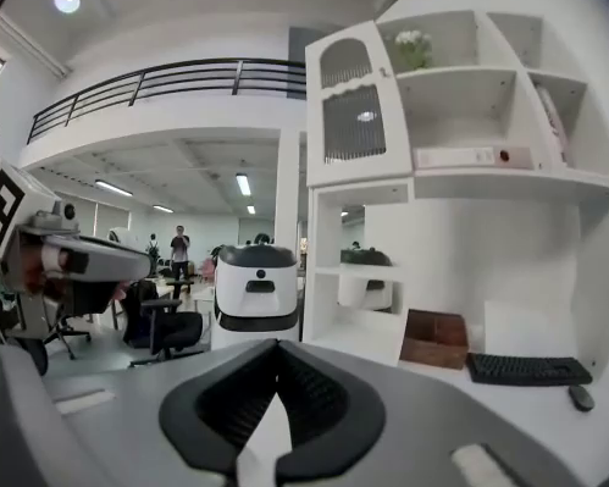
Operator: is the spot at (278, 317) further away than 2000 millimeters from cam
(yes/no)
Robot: no
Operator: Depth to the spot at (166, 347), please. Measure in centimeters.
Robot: 89.2 centimeters
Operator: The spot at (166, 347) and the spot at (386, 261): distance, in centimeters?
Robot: 163.1 centimeters
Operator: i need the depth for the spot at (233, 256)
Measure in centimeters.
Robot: 100.4 centimeters
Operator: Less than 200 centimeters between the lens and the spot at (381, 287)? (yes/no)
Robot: yes
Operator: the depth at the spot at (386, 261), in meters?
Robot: 1.313 meters
